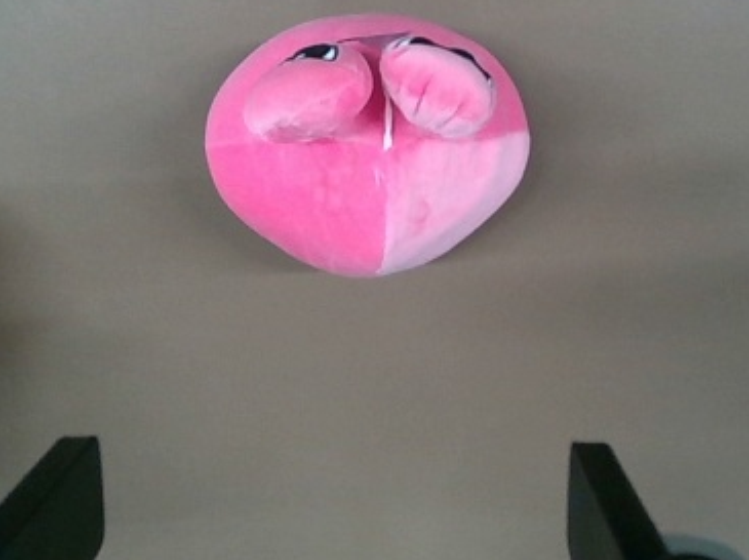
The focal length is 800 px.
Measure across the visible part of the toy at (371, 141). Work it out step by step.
Actual size: about 15.5 cm
Opposite edges: (269, 39), (465, 235)
Size in pixels = sqrt((465 - 269)^2 + (235 - 39)^2) = 277 px
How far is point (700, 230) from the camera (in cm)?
54.9
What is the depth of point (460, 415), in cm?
57.2
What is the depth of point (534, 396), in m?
0.570
